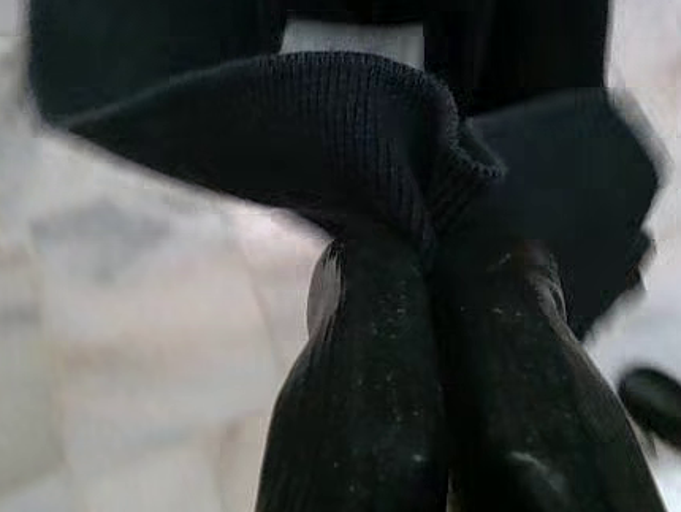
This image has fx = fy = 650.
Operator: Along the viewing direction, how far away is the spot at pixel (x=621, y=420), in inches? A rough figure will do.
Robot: 2 in
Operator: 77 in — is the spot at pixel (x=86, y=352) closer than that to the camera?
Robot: yep
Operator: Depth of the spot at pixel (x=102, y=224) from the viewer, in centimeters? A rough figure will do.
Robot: 90 cm
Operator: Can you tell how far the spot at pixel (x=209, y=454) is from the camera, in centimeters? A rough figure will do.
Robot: 78 cm
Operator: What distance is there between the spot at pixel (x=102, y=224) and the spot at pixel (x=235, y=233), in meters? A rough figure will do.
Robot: 0.19 m
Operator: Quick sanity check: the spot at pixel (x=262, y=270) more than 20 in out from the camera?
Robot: yep
